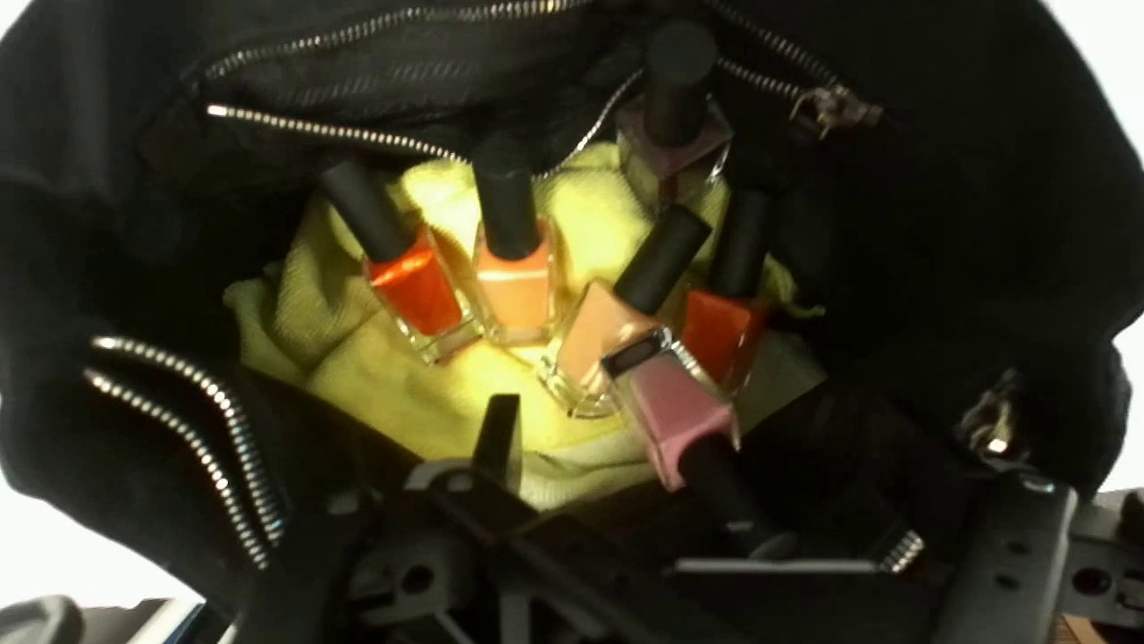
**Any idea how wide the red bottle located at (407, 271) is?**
2.6 cm

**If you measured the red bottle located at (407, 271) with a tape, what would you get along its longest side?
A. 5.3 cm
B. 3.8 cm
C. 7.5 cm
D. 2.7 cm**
C

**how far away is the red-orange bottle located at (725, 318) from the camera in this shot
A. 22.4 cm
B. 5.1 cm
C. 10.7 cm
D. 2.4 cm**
A

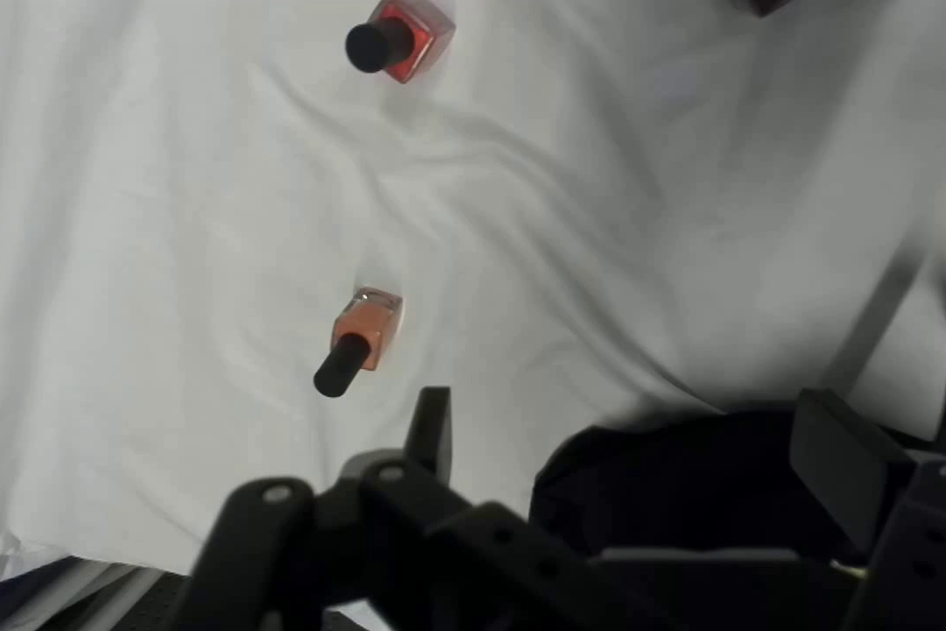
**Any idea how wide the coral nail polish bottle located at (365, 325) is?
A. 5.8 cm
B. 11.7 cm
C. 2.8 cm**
C

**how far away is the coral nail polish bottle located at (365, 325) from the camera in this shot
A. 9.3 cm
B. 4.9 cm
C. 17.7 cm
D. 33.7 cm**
D

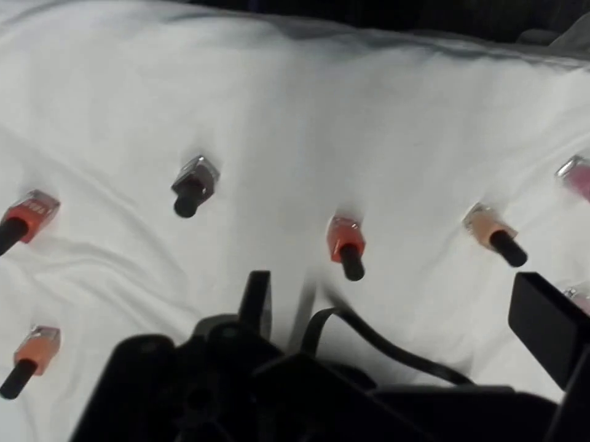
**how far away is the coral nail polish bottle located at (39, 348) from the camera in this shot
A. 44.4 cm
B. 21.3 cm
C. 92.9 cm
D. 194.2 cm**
A

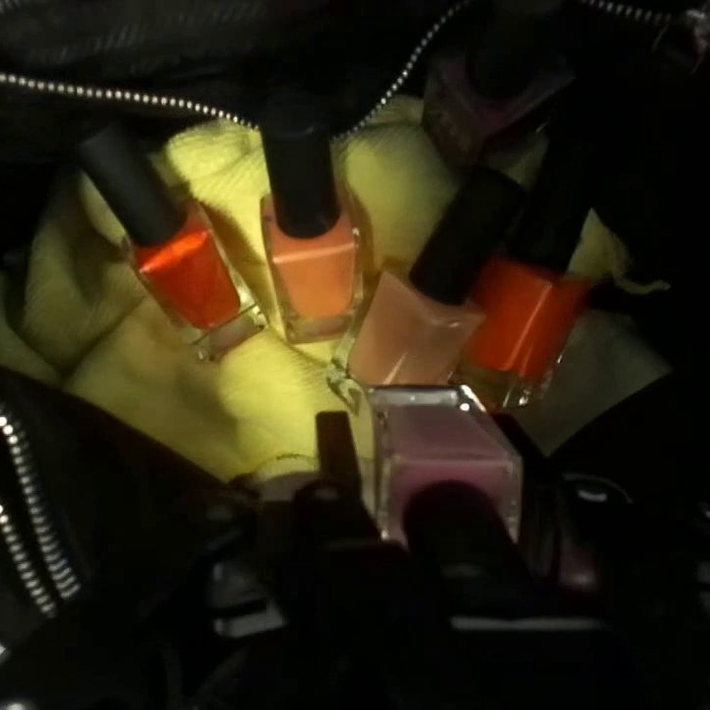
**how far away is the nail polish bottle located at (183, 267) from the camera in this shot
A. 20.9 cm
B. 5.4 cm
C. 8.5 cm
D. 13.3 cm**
A

